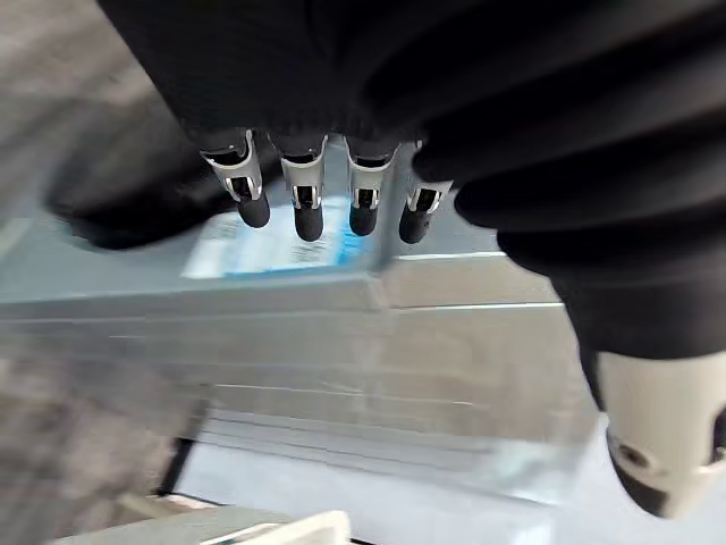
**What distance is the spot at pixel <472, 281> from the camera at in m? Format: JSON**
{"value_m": 0.157}

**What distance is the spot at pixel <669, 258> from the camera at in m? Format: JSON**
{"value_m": 0.044}

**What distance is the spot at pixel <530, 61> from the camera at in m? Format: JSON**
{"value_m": 0.046}

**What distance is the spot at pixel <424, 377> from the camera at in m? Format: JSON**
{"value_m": 0.246}

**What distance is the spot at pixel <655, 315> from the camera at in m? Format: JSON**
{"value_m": 0.067}

